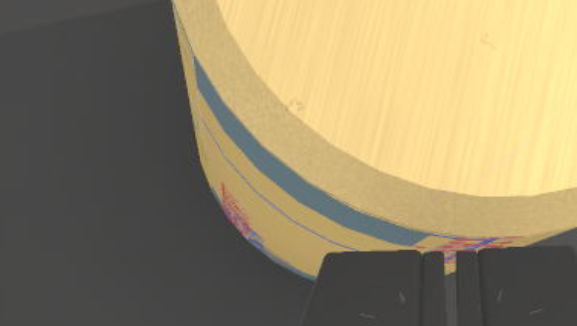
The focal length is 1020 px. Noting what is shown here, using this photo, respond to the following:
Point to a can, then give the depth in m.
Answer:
(457, 11), 0.113 m

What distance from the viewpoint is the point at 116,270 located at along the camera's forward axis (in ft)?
0.70

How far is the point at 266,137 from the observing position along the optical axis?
112 mm

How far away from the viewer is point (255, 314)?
0.704ft

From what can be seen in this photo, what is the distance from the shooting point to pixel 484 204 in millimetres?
110

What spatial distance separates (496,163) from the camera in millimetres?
110

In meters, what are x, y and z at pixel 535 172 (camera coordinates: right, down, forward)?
(0.027, 0.001, 0.110)

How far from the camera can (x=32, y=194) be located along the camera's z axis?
0.711 ft

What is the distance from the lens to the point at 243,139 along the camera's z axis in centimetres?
12.1

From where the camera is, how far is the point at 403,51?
0.11 meters
